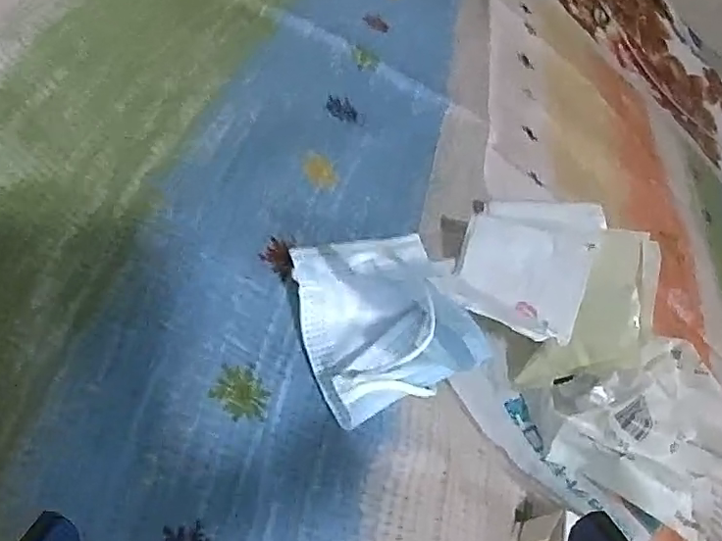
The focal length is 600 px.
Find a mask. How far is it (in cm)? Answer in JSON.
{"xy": [386, 337], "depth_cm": 22.8}
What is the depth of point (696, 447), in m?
0.262
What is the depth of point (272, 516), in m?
0.195
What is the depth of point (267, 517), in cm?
19.5
